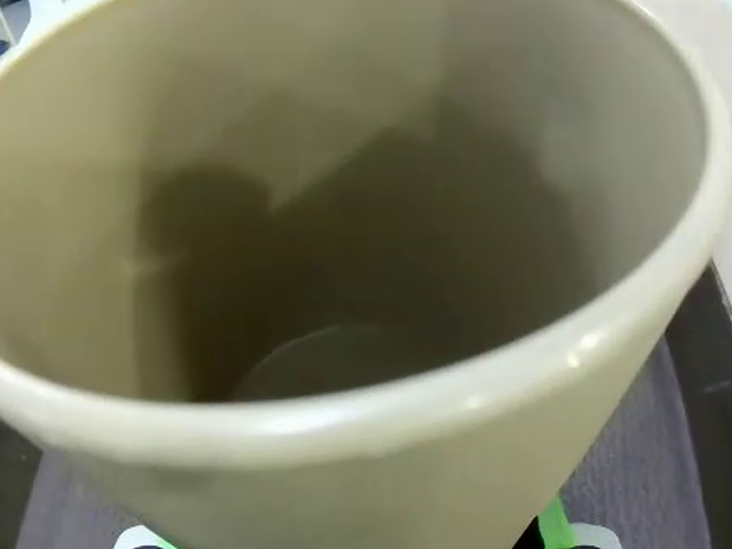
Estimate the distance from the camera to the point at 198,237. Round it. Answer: I'd estimate 0.12 m.
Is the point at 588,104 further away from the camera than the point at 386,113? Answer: no
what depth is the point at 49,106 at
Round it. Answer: That's 0.09 m.
